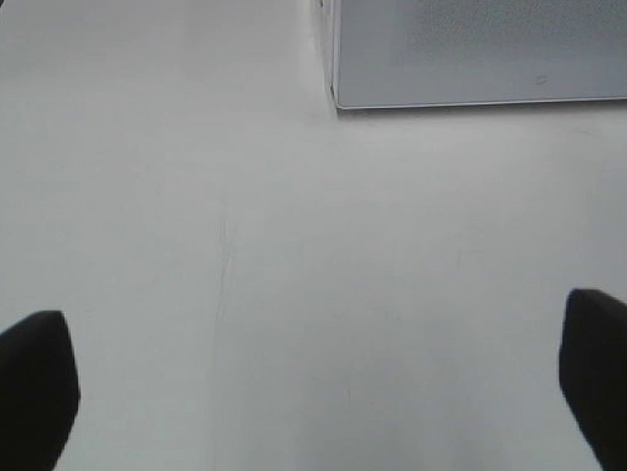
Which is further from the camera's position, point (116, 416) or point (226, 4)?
point (226, 4)

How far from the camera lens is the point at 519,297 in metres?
0.420

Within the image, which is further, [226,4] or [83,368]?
[226,4]

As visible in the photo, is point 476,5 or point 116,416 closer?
point 116,416

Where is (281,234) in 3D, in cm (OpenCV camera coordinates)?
(-2.4, -0.1, 46.1)

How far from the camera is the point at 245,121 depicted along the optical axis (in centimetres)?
54.5

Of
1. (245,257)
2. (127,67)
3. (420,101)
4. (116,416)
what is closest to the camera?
(116,416)

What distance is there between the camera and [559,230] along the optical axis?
0.454 m

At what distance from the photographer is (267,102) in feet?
1.839

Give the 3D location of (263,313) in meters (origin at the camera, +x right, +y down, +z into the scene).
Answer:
(-0.033, 0.053, 0.419)

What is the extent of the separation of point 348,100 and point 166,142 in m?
0.162

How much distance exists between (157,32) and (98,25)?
6.7 cm

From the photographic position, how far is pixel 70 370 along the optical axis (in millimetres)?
122

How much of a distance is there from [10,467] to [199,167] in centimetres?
42.2

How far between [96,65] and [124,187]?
0.593ft

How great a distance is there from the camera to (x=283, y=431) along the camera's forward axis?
36.8 centimetres

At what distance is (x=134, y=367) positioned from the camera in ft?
1.304

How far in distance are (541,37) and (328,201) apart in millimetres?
218

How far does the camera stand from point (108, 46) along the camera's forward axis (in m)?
0.626

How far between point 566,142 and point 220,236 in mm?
299

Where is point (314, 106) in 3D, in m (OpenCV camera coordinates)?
(0.001, -0.119, 0.556)

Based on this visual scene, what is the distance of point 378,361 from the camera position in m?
0.394

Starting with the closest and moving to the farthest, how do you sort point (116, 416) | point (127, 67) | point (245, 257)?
point (116, 416), point (245, 257), point (127, 67)
